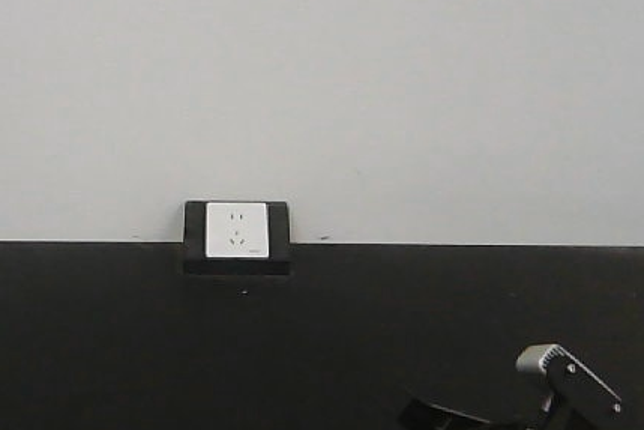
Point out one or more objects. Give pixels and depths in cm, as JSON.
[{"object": "black socket mounting box", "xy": [279, 262], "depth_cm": 99.2}]
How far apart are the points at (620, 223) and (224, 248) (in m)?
0.576
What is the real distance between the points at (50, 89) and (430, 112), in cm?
51.0
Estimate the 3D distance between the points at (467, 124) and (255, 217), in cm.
31.5
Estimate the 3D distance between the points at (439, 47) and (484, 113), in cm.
11.6
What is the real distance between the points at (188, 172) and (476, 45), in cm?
41.9
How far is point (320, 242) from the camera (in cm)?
107.5
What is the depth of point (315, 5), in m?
0.938
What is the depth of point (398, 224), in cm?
106.2
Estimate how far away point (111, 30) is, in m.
0.952
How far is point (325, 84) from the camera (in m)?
0.978
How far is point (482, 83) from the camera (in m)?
0.988
